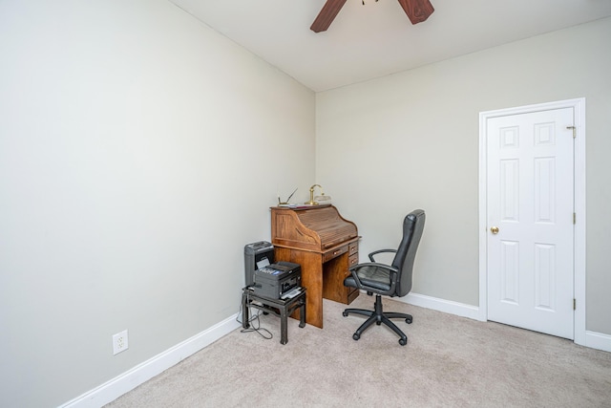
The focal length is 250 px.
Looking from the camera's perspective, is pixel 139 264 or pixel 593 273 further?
pixel 593 273

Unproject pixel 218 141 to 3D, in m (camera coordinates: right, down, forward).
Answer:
(-0.78, -0.55, 2.26)

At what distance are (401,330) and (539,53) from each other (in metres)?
2.82

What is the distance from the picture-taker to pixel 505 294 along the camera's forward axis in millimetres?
2490

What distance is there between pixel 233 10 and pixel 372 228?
2.61 m

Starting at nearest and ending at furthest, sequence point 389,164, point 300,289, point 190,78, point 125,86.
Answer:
1. point 125,86
2. point 190,78
3. point 300,289
4. point 389,164

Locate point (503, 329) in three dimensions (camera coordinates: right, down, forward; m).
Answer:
(1.89, 1.19, 2.41)

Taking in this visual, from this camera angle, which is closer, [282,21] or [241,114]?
[282,21]

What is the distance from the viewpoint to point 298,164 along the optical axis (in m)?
3.29

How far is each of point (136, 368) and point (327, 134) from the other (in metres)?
3.12

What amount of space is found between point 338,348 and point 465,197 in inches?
77.1

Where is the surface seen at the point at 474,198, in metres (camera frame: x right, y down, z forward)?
(1.73, -0.06, 2.59)

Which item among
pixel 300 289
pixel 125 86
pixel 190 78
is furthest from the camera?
pixel 300 289

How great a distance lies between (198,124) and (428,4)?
1789mm

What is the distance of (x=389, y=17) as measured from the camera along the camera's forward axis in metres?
2.03

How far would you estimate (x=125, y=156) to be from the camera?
1649 mm

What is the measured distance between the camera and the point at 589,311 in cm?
214

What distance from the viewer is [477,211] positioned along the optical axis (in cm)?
258

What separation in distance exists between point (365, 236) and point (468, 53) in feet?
7.39

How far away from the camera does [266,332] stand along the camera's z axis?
234 cm

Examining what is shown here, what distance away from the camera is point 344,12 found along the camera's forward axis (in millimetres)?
1968

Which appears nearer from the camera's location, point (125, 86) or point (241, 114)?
point (125, 86)

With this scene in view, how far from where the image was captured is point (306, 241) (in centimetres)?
249
